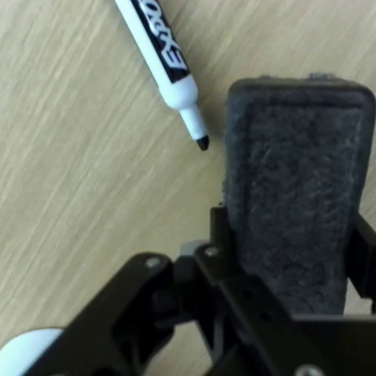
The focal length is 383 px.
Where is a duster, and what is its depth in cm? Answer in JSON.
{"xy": [299, 183], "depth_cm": 13.8}
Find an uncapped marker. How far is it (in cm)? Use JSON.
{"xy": [161, 52], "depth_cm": 16.5}
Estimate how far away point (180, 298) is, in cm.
11.7
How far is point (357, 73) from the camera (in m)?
0.18
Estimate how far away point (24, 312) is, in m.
0.24
